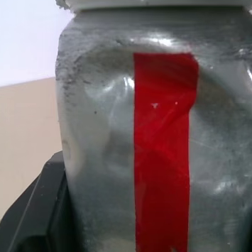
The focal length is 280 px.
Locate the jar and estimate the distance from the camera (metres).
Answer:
(163, 159), 0.058 metres

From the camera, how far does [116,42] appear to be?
0.058m

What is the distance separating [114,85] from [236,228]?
0.142ft

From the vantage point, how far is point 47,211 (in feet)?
0.199

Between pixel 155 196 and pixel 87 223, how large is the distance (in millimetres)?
19

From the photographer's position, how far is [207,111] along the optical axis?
57 millimetres

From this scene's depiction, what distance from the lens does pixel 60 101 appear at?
0.064m

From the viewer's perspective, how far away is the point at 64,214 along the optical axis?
6.4cm

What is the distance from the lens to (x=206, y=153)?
0.191 ft

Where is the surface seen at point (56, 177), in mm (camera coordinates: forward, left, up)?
(71, 18, -13)

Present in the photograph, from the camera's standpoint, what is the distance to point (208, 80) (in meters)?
0.056

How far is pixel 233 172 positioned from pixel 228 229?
0.047ft

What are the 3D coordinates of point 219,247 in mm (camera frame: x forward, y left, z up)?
(64, -22, -29)

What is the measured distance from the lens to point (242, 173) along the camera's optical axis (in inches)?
2.37

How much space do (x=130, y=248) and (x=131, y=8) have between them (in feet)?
0.173
